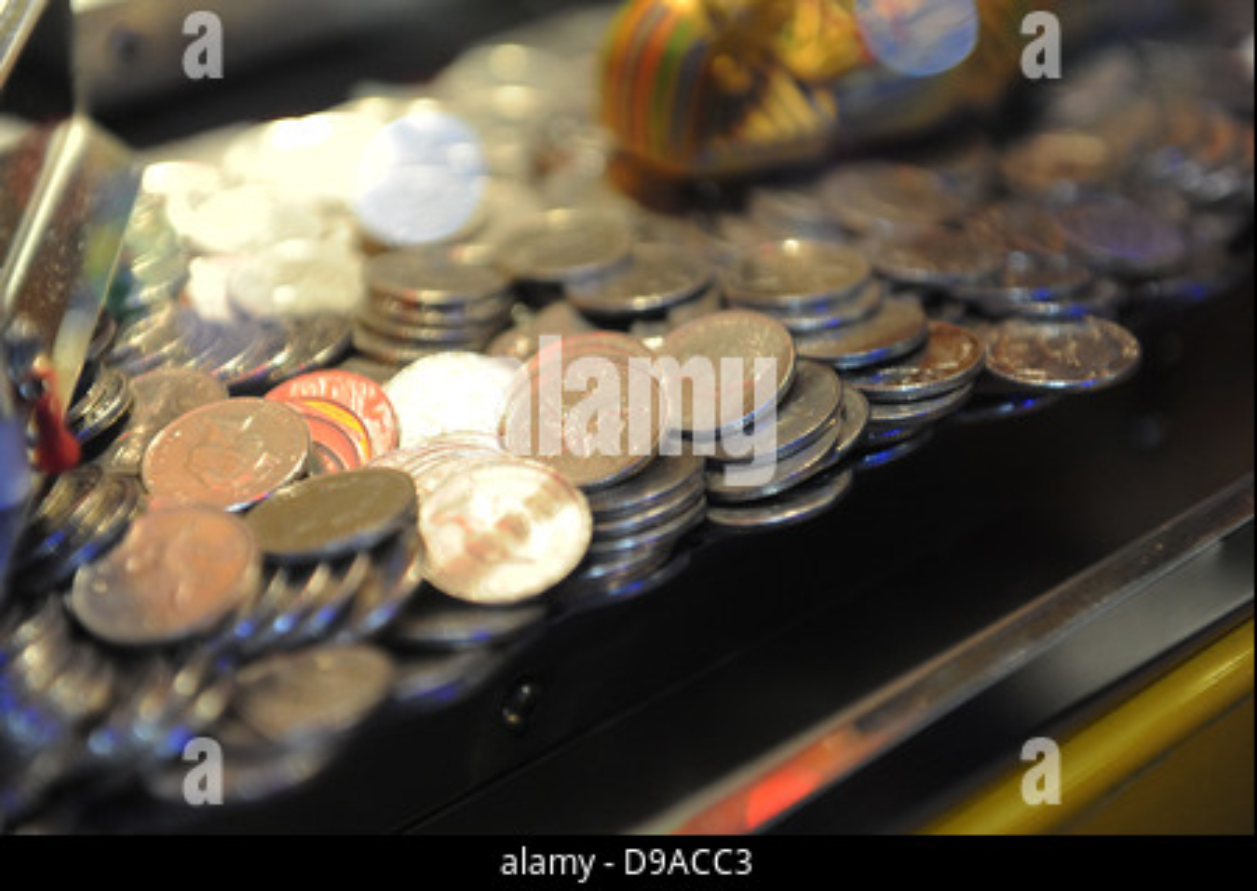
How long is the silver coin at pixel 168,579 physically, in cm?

2.4cm

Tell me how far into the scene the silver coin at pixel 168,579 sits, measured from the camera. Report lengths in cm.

23.8cm

